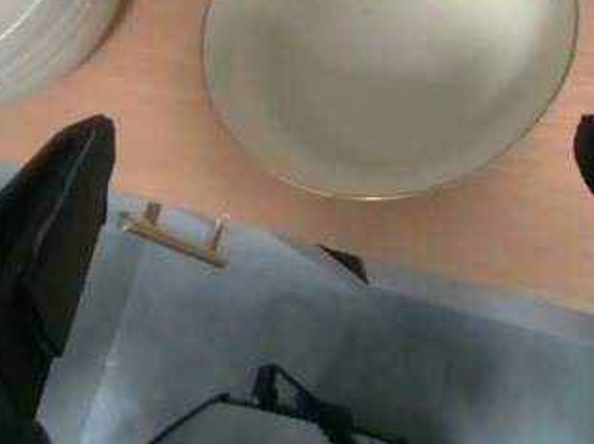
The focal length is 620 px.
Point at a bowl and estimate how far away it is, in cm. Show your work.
Location: (388, 44)
Opposite edges: (204, 33), (575, 33)
Size in the image = 575 - 204 = 371 px
True size ≈ 15.8 cm
Distance = focal length * true size / size in the image = 620 * 15.8 / 371 = 26.4 cm
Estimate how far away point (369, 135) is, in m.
0.264
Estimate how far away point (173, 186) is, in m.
0.278
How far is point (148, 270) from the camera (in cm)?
110.8
